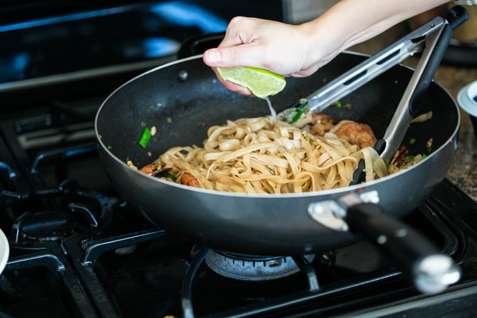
<question>how about the metal tongs at (379, 65), is it farther than 62 inches from the camera
Answer yes or no.</question>
<answer>no</answer>
<question>Please give distance of the lime half at (254, 79) from the metal tongs at (379, 65). I need it in inches.</question>
<answer>Estimated: 6.1 inches.</answer>
<question>How far into the scene is the burner cap at (252, 265), counting from the camera? I need it in inches.</question>
<answer>It's roughly 30.7 inches from the lens.</answer>
